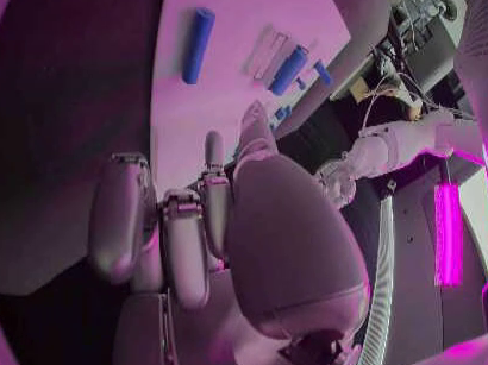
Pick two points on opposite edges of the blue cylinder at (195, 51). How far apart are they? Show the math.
Physical size: about 4.8 cm
Edges: (188, 83), (206, 9)
Apparent size = sqrt((206 - 188)^2 + (83 - 9)^2) = 76 px
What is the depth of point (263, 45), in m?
0.151
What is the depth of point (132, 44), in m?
0.075
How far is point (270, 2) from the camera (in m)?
0.113
